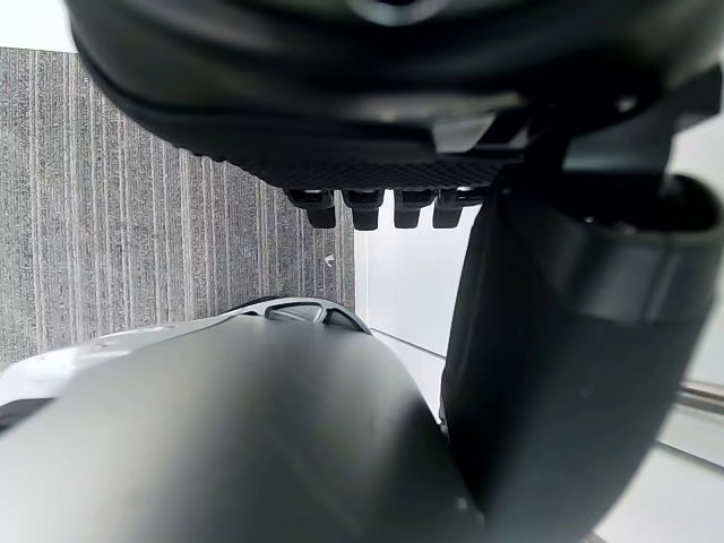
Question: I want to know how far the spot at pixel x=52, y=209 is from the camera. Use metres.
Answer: 0.467 metres, roughly.

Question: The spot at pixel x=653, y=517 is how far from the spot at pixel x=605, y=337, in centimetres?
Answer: I'd say 16.6 centimetres.

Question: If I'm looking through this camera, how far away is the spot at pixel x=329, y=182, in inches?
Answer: About 3.1 inches.

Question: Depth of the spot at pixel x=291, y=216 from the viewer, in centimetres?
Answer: It's 56.5 centimetres away.

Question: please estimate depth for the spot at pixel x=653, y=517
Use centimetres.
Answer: I'd estimate 14.3 centimetres.

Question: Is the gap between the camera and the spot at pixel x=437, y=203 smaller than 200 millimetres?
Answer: yes

